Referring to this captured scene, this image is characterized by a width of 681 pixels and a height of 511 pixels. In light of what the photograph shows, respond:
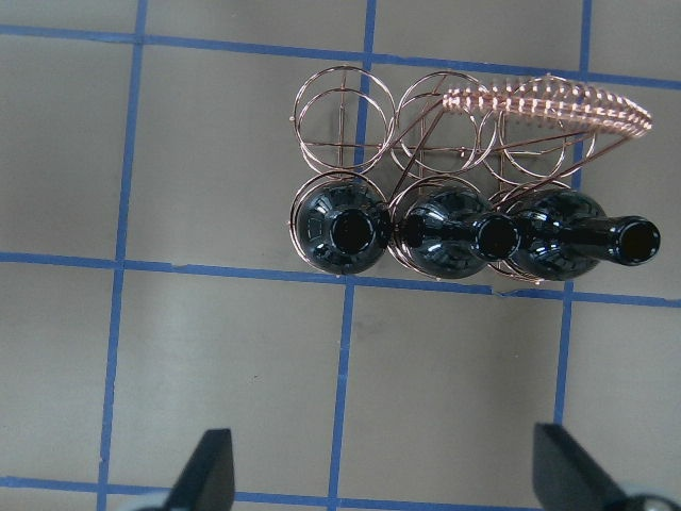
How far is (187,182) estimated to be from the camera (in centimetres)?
51.9

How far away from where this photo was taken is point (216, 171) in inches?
20.48

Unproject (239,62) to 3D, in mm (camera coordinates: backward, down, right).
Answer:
(-520, -201, -113)

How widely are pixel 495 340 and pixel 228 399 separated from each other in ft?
0.963

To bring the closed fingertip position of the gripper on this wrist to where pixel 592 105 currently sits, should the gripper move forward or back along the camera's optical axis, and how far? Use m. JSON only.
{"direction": "forward", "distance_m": 0.046}

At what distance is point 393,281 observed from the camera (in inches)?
20.76

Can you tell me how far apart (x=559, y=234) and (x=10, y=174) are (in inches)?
20.99

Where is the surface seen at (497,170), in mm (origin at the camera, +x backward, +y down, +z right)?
(-531, -88, 163)

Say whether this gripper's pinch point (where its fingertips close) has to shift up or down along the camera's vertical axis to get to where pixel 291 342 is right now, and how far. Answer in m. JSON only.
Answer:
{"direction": "down", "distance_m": 0.036}

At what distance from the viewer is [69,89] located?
1.684 ft

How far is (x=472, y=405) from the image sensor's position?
0.533 meters

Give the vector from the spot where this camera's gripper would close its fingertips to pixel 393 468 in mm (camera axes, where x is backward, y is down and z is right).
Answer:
(-370, 173, 39)

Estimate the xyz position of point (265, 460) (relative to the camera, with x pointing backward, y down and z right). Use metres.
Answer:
(-0.524, 0.222, -0.087)

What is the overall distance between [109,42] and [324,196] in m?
0.326

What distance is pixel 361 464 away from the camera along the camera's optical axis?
1.733ft

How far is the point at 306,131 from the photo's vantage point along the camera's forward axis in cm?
52.5

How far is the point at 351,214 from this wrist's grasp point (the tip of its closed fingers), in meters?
0.138

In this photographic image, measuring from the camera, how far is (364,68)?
1.734ft

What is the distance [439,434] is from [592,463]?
439 mm

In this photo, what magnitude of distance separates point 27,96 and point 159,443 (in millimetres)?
390

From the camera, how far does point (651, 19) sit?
21.24 inches

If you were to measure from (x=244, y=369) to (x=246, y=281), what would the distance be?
0.308 feet
